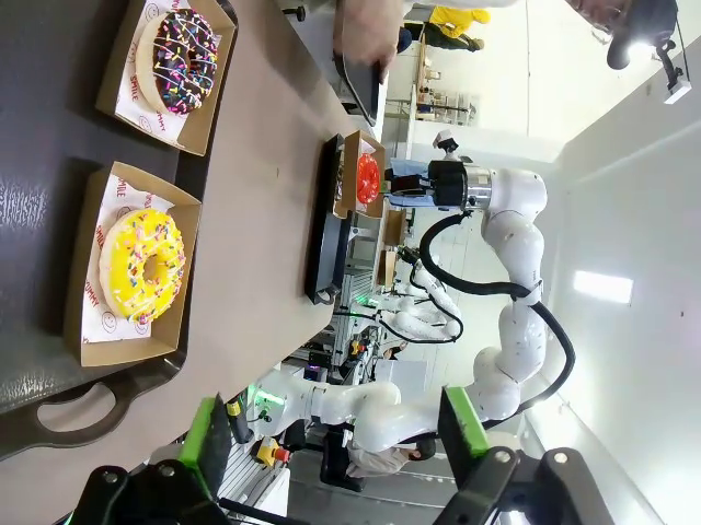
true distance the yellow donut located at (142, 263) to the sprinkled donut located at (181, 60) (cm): 16.4
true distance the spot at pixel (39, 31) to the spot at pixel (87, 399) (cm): 28.4
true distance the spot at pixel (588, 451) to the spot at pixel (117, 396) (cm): 332.1
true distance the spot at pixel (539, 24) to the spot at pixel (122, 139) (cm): 510.4
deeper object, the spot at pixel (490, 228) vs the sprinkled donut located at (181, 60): spot at pixel (490, 228)
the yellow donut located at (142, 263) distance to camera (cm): 28.9
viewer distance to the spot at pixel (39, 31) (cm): 16.7
